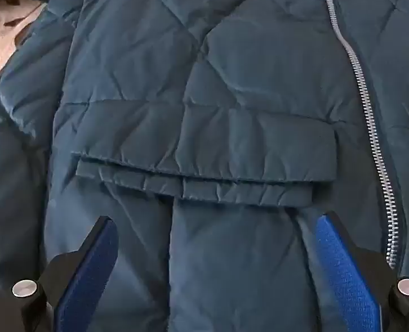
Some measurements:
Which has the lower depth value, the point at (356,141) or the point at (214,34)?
The point at (356,141).
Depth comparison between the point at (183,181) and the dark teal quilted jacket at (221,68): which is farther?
The dark teal quilted jacket at (221,68).
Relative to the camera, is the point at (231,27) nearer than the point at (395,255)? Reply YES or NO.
NO.
